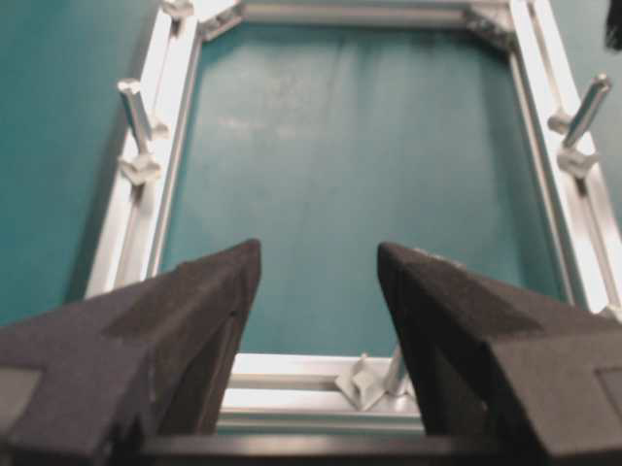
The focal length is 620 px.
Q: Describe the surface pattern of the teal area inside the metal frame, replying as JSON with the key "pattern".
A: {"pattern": "plain"}
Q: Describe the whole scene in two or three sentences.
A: A rectangular frame made of silvery metal rails lies on a dark teal surface, with brackets at its far corners. Slim metal pins stand up from the left, right and near rails, each beside a small light-coloured block or nut. Two dark gripper fingers reach in from the bottom of the view.
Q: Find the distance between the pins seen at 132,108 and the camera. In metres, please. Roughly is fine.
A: 0.35 meters
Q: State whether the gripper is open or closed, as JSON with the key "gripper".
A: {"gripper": "open"}
